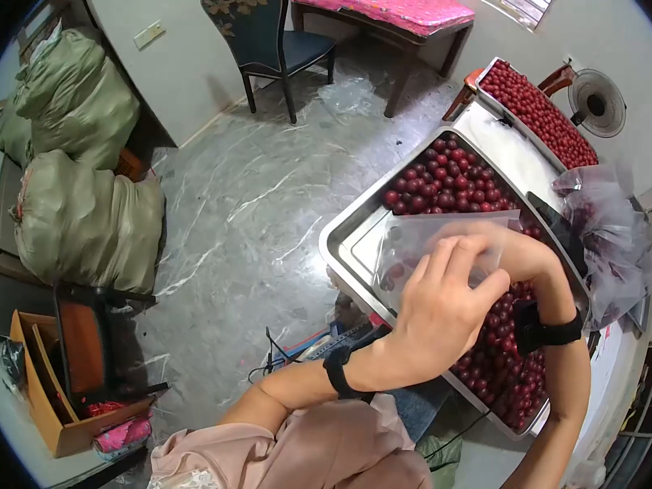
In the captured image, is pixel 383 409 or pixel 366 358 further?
pixel 383 409

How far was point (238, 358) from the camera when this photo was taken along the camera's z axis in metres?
1.138

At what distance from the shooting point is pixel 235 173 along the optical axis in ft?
4.624

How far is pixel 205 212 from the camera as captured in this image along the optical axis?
133.7 cm

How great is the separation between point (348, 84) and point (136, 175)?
64.46 inches

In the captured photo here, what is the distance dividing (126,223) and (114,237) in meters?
0.112

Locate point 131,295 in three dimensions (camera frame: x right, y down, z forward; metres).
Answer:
(-1.087, 0.286, 1.064)

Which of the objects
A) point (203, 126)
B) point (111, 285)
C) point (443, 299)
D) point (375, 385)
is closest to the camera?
point (443, 299)

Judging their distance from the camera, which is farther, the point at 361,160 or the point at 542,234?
the point at 361,160

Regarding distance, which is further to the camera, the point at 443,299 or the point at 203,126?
the point at 203,126

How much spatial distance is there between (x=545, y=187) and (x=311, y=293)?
108.2cm

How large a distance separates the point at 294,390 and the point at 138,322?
4.572 ft

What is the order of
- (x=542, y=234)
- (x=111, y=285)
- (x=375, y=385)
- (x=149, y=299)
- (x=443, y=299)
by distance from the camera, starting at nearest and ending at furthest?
(x=443, y=299)
(x=375, y=385)
(x=542, y=234)
(x=111, y=285)
(x=149, y=299)

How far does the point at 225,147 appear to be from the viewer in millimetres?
1452

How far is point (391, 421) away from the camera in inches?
15.90

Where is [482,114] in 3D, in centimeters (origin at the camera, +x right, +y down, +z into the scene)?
(41.7, -35.0, 50.9)

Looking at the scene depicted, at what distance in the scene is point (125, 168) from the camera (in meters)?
1.216

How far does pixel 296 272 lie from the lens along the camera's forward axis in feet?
4.131

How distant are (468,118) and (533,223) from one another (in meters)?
0.297

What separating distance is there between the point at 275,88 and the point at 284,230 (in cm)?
110.4

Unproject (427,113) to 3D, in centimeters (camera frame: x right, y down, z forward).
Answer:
(76.3, -99.4, 160.9)

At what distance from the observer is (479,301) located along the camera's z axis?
0.154 m

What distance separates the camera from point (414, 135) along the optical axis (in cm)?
150.9
